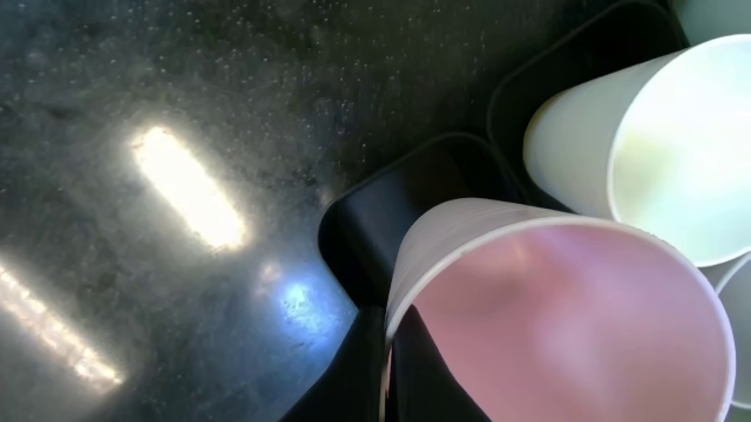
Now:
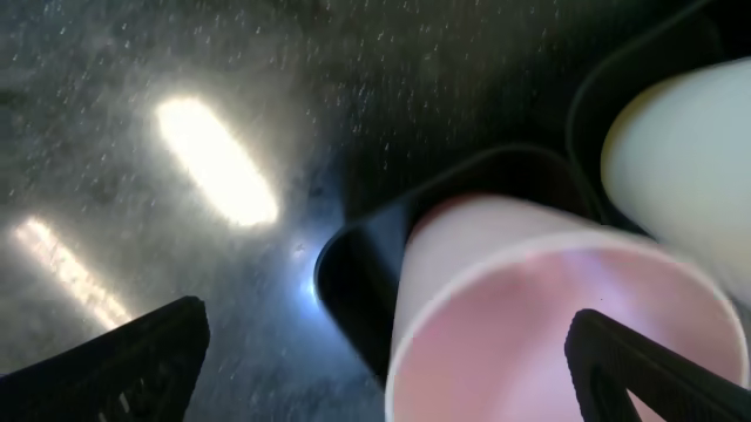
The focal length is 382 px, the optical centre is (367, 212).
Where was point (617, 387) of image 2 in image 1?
on the gripper
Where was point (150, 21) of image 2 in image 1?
[182, 53]
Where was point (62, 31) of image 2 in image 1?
[112, 61]
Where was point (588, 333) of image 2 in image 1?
on the gripper
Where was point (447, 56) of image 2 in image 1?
[406, 77]
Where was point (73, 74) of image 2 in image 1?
[119, 93]
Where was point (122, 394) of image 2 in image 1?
on the gripper
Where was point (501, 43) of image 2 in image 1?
[445, 68]
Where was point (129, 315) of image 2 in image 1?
hidden
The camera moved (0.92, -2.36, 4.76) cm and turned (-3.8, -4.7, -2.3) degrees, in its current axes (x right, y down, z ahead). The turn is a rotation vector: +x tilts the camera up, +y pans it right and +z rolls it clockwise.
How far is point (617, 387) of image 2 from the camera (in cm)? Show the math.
Same point in image 1: it moves with the camera, so can't triangulate
Depth ≈ 7.8 cm
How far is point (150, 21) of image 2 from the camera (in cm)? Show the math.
Same point in image 1: (182, 53)
Lens distortion: small
Without the rotation = (182, 53) rotated by (3.8, 4.7, 2.3) degrees = (221, 22)
Parallax in x = 221 - 150 = 71 px
Pixels from centre = 221 - 367 = -146 px
Depth = (focal length * move right - pixels from centre * move ahead) / parallax = (382 * 0.92 - (-146) * 4.76) / 71 = (351.44 - (-694.96)) / 71 = 1046.4 / 71 = 14.7 cm
